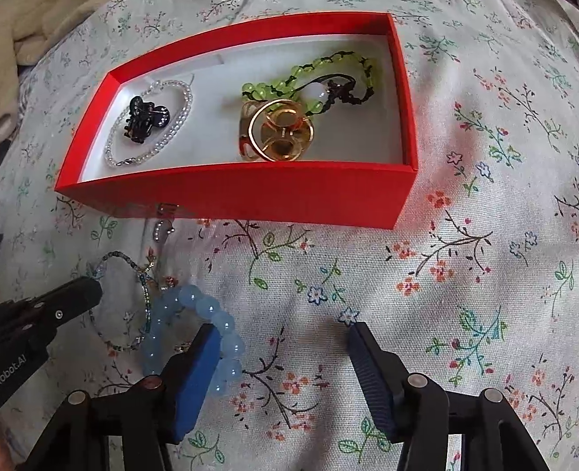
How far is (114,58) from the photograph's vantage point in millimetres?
265

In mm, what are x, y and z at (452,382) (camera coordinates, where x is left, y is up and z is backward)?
(-77, -66, -97)

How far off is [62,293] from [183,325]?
0.077m

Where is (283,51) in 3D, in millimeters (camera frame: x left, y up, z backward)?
(2, 94, -117)

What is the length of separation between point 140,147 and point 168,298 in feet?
0.281

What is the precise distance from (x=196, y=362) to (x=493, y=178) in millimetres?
167

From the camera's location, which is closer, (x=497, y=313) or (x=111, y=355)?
(x=497, y=313)

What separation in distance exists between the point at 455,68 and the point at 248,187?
170 millimetres

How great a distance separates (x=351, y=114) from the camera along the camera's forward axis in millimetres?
99

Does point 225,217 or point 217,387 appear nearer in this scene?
point 217,387

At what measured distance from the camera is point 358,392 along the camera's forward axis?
10.5 centimetres

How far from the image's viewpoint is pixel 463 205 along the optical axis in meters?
0.118

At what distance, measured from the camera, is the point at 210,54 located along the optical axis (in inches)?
5.00

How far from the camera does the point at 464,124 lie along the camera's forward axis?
0.426 ft

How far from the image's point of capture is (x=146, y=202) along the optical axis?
12.7cm

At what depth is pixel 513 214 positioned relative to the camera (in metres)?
0.112

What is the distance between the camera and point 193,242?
0.143 meters

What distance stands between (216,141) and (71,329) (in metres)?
0.179

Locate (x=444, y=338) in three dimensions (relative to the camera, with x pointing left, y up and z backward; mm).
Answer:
(-72, -46, -105)

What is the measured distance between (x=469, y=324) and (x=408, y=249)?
4.8cm
